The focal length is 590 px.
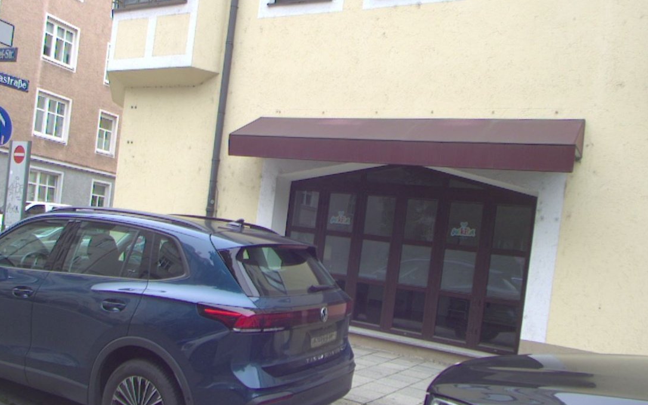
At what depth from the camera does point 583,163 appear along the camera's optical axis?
25.0 ft

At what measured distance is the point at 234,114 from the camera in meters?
10.1

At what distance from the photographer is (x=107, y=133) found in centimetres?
3153

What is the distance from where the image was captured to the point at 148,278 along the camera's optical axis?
3924 millimetres

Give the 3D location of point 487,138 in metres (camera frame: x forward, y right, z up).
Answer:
(7.44, 1.99, 0.74)

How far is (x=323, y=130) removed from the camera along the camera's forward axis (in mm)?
8648

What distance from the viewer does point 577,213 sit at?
7.57 m

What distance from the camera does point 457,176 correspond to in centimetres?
875

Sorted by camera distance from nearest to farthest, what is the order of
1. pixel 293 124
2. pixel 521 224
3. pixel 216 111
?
pixel 293 124
pixel 216 111
pixel 521 224

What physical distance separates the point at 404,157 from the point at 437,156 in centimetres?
44

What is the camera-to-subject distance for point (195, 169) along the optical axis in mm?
10358

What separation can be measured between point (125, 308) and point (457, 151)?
4913 mm

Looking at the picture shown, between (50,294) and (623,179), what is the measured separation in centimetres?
656

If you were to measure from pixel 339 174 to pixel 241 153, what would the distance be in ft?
5.27

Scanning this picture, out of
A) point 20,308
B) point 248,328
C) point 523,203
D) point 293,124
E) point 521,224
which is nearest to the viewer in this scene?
point 248,328

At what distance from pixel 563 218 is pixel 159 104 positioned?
23.5 feet

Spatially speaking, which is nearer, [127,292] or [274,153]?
[127,292]

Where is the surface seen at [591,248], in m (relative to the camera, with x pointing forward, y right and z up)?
(7.45, 3.29, -0.56)

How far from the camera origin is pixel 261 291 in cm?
370

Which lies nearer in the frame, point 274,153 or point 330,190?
point 274,153

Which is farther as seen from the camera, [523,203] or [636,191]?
[523,203]

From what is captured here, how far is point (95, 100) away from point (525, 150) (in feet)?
88.9

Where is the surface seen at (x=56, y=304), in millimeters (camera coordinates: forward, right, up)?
(4076, -1920, -698)
